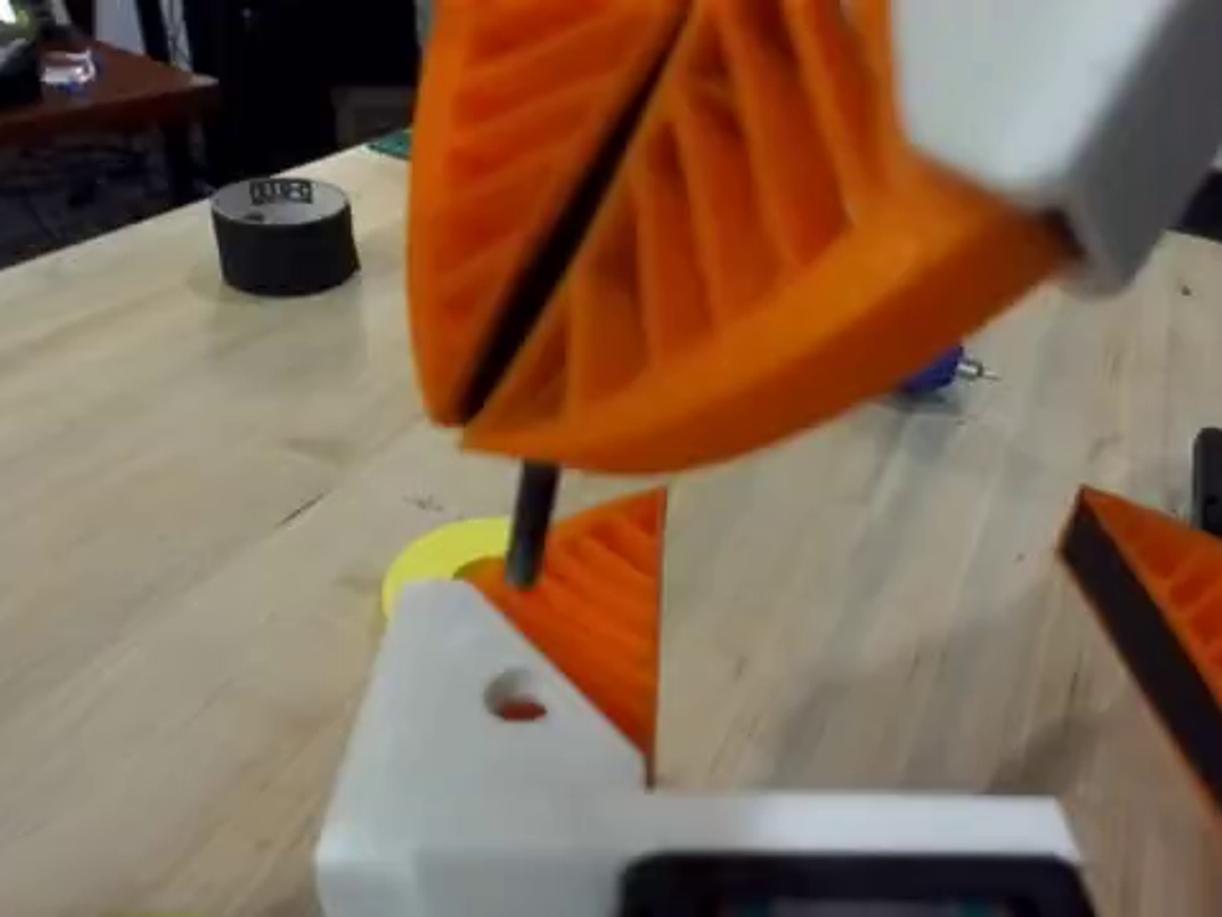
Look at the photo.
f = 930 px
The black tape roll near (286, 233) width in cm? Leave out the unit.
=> 8.0
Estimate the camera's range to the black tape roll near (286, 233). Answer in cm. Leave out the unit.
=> 56.3
